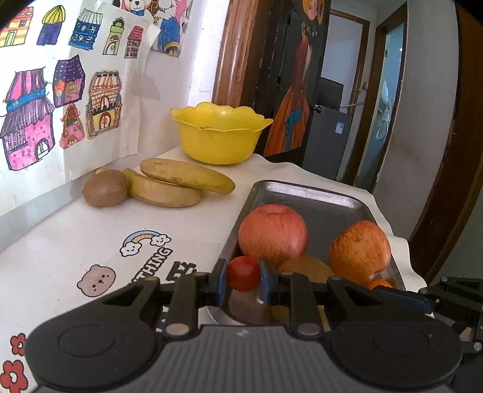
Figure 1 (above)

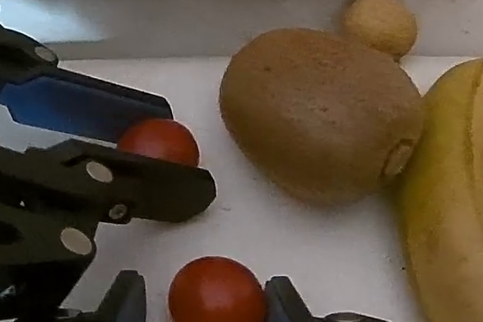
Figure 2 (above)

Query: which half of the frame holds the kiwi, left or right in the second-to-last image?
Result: left
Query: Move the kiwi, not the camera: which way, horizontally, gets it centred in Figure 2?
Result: left
